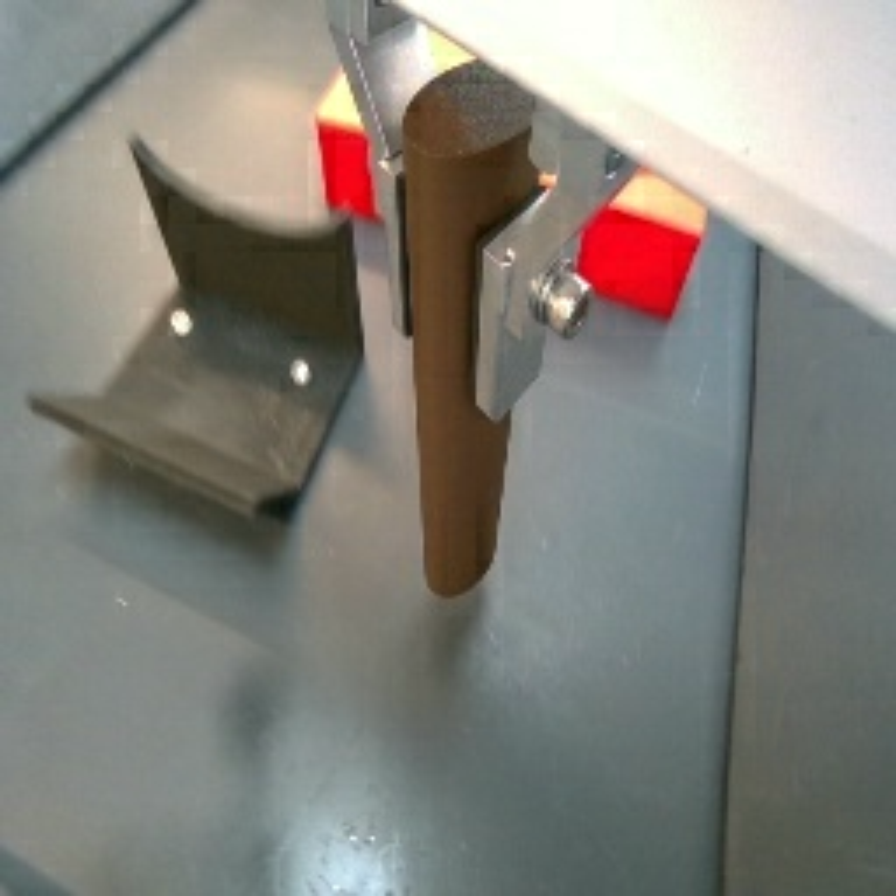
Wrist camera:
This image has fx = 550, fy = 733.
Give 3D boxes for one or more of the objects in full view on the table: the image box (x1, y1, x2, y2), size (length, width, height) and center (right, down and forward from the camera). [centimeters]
1. black curved bracket: [32, 140, 364, 514], [11.7, 10.5, 5.9], [-11.8, -3.3, 26.6] cm

